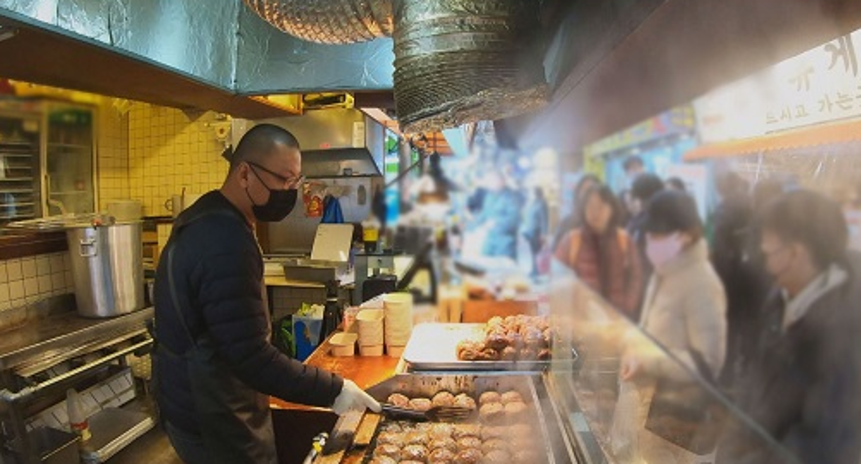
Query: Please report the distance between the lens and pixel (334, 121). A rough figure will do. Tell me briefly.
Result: Approximately 3.4 metres.
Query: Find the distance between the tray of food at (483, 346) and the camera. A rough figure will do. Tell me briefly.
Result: I'd say 1.7 metres.
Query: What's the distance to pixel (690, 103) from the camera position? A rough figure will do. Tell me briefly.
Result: Roughly 0.7 metres.
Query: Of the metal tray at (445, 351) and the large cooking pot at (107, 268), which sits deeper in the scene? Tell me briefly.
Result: Probably the large cooking pot.
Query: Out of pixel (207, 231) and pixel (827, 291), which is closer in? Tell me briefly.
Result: It's pixel (827, 291).
